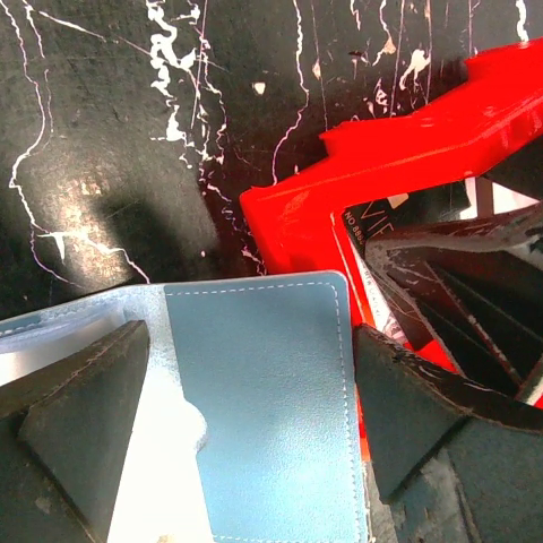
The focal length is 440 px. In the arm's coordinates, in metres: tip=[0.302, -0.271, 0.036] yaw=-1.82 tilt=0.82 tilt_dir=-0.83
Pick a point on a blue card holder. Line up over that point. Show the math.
Blue card holder: pixel (263, 396)
Going straight down, the gripper lands at: (247, 332)
Gap right in the picture ≈ 0.001 m
Gap up in the picture ≈ -0.020 m
Picture right, in the arm's axes = (cos(yaw), sin(yaw)) = (cos(-1.82), sin(-1.82)) = (-0.247, -0.969)
Picture up, in the arm's axes = (-sin(yaw), cos(yaw)) = (0.969, -0.247)
Move = gap right × picture right + gap up × picture up = 0.001 × (-0.247, -0.969) + (-0.020) × (0.969, -0.247) = (-0.020, 0.004) m
Goal = tip + move = (0.302, -0.271) + (-0.020, 0.004) = (0.282, -0.267) m
Distance to move = √((-0.020)² + 0.004²) = 0.02040 m
Lined up before the move (within 0.02 m)? 0.02040 ≥ 0.02, so no
